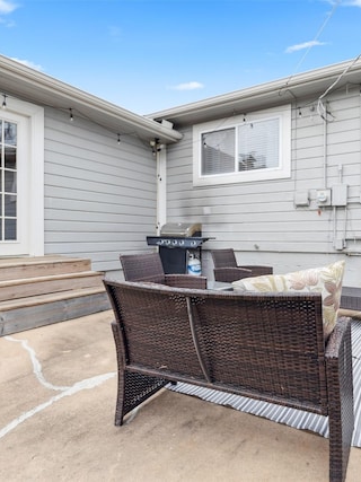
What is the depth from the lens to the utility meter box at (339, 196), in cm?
511.7
